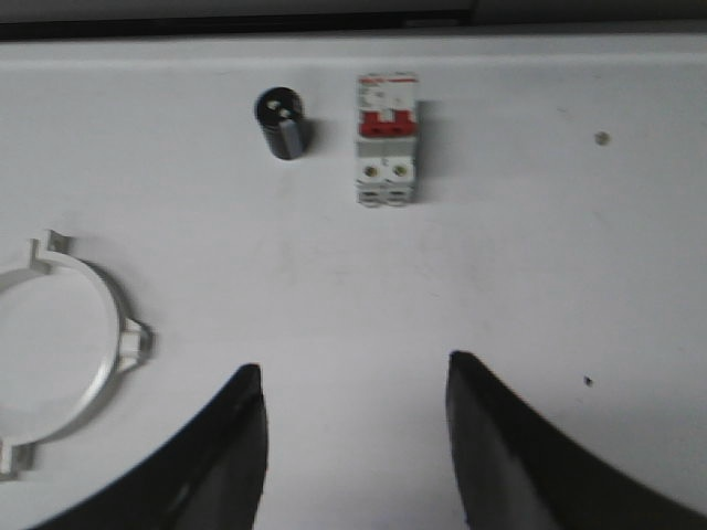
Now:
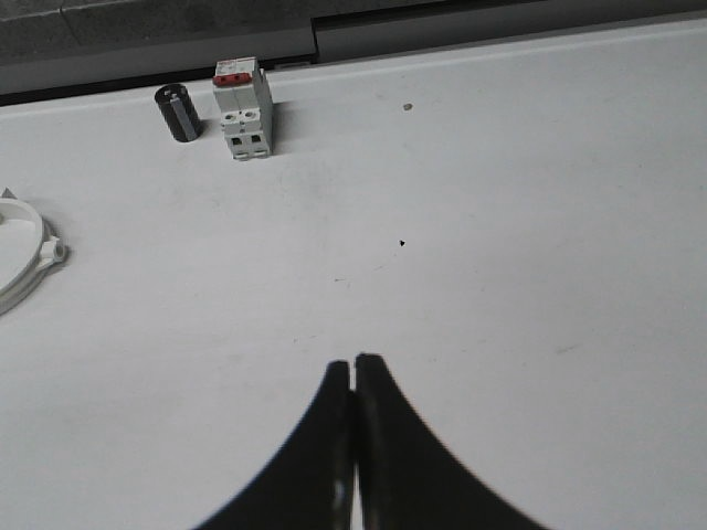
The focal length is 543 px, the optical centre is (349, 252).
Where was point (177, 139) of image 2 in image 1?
[276, 156]
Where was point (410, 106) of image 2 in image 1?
[605, 138]
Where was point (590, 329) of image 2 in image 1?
out of view
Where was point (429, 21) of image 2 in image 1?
out of view
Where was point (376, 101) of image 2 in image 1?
[556, 119]
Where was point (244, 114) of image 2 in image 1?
[392, 168]
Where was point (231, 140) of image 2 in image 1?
[363, 193]
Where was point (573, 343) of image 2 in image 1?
out of view
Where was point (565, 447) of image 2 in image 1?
out of view
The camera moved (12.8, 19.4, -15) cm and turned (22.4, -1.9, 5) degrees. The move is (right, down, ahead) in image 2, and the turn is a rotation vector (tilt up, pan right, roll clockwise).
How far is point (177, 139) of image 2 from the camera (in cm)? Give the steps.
In image 1: (276, 156)
Lens distortion: small
Corrected for the turn = (276, 156) rotated by (-22.4, 1.9, -5) degrees = (295, 377)
Parallax in y = 377 - 139 = 238 px
Pixels from centre = 377 - 252 = 125 px
Depth = (focal length * move down - pixels from centre * move ahead) / parallax = (543 * 19.4 - 125 * (-15)) / 238 = (10534.2 - (-1875)) / 238 = 12409.2 / 238 = 52.1 cm
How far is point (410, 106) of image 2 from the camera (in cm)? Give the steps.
In image 1: (605, 138)
Lens distortion: small
Corrected for the turn = (605, 138) rotated by (-22.4, 1.9, -5) degrees = (622, 330)
Parallax in y = 330 - 106 = 224 px
Pixels from centre = 330 - 252 = 78 px
Depth = (focal length * move down - pixels from centre * move ahead) / parallax = (543 * 19.4 - 78 * (-15)) / 224 = (10534.2 - (-1170)) / 224 = 11704.2 / 224 = 52.3 cm
